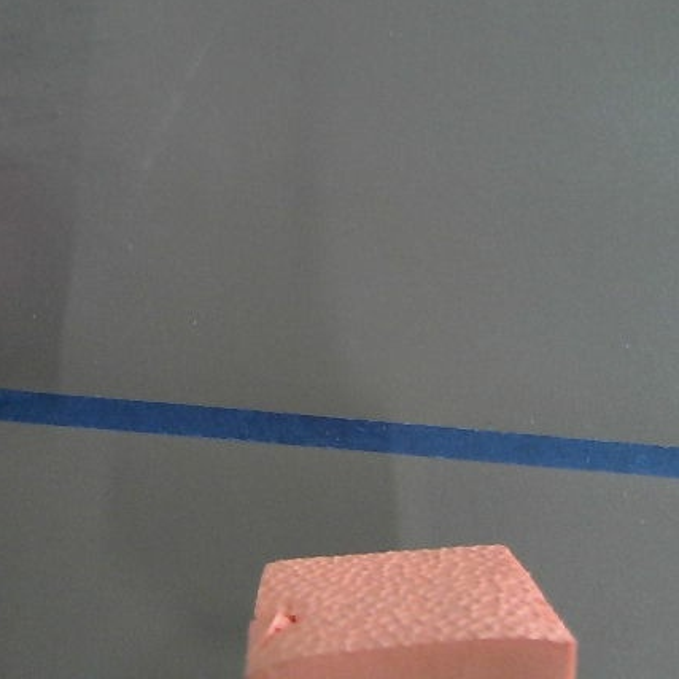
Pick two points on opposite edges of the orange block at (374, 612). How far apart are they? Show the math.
Actual span ≈ 5.7 cm
Edge pixels: (255, 612), (555, 612)
Span in pixels = 555 − 255 = 300 px
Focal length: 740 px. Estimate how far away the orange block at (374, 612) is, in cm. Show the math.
Distance from the camera = focal length × actual span / span in pixels = 740 × 5.7 / 300 = 14.1 cm
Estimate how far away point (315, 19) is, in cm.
25.0
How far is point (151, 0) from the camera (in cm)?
24.8
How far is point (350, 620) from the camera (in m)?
0.14
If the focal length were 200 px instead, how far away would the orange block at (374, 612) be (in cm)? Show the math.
Distance from the camera = focal length × actual span / span in pixels = 200 × 5.7 / 300 = 3.8 cm
